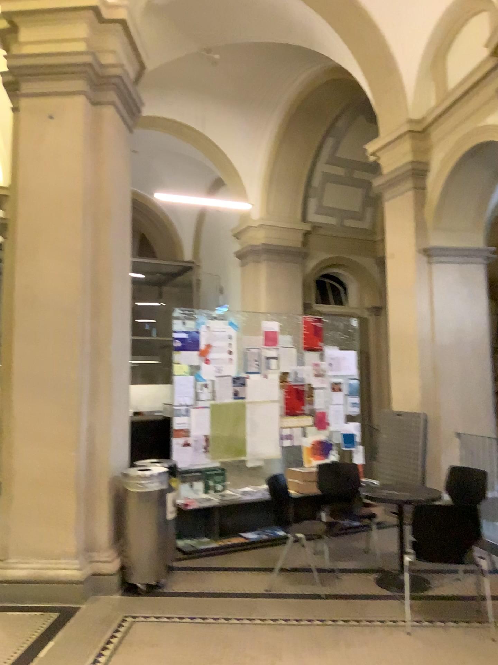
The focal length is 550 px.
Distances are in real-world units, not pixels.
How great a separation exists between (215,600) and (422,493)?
1.75 meters

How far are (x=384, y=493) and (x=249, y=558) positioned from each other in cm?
140

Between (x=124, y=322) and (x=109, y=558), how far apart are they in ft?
6.41

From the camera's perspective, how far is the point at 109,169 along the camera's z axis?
4.74 m

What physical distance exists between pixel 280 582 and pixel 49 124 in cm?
412

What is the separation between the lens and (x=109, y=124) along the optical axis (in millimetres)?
4766

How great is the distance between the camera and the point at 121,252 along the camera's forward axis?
488cm

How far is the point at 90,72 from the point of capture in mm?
4586

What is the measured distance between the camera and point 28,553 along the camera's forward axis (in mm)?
4195

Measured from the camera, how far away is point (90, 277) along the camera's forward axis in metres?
4.50

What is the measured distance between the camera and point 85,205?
4.48 metres

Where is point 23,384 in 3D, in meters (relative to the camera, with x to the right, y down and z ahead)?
(-1.77, 0.42, 4.32)

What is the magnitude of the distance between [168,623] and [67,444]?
1495 mm

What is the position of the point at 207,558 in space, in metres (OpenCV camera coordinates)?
(-0.37, 2.00, 4.85)

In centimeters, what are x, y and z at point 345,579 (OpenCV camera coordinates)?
(75, 196, 436)

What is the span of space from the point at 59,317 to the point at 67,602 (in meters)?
2.11

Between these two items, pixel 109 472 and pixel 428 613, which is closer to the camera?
pixel 428 613

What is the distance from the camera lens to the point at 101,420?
177 inches

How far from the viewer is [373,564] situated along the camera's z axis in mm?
4617
